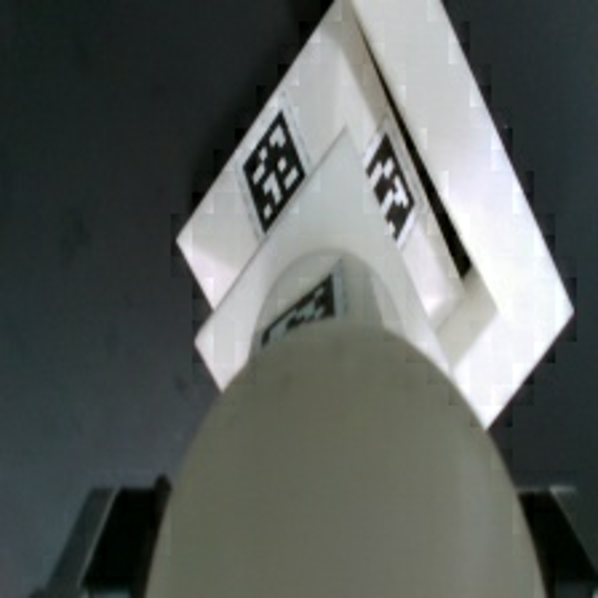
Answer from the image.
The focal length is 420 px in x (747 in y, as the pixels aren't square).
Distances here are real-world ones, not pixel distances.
how far apart the spot at pixel 300,335 and the spot at pixel 527,337
A rough figure will do.
=> Approximately 12 cm
Estimate the distance between the camera and the spot at pixel 305,28. A rough figure will do.
=> Approximately 17 cm
How far is the spot at pixel 396,193 located from the spot at pixel 188,268? A rough figure will do.
=> Approximately 9 cm
please estimate depth for the spot at pixel 431,423
A rough figure will do.
=> Approximately 7 cm
Depth comparison between the spot at pixel 300,335 and the spot at pixel 396,193: which is farther?
=> The spot at pixel 396,193
What's the depth to the spot at pixel 527,337? A rough figure will do.
=> Approximately 16 cm
Compute the depth of the spot at pixel 188,268 in camera coordinates. A rough figure will do.
=> Approximately 19 cm
Report the depth value at the spot at pixel 206,516. A rough figure will do.
=> Approximately 7 cm
